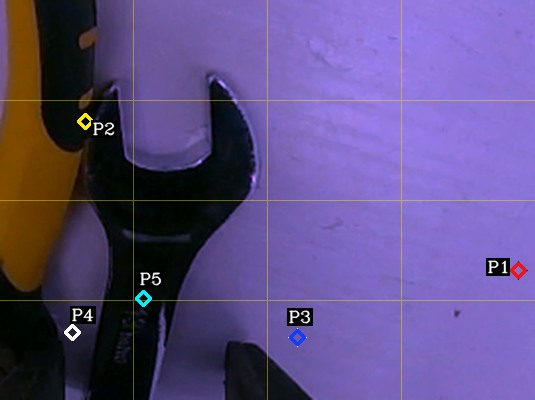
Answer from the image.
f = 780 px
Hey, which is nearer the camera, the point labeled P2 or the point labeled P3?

The point labeled P2

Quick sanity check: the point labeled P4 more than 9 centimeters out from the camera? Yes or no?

Yes

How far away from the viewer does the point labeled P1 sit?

14.7 centimeters

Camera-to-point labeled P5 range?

13.3 centimeters

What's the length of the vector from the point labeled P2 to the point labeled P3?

6.0 centimeters

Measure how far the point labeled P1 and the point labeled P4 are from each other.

8.2 centimeters

